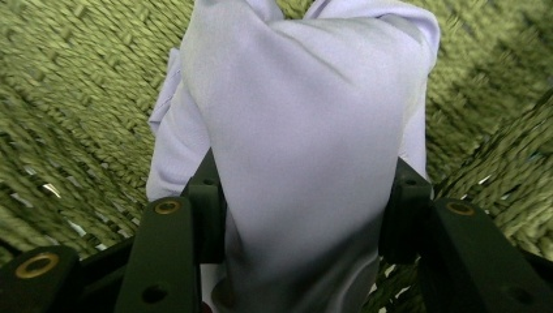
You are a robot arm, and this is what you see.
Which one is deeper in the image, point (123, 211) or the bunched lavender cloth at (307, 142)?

Point (123, 211) lies farther out.

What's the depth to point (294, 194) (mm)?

Approximately 73 mm.

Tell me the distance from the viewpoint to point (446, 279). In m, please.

It's 0.064 m away.

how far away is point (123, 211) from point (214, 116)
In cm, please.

Approximately 8.9 cm.

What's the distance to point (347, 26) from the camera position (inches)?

Roughly 3.0 in.

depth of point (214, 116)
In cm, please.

The depth is 7.5 cm.

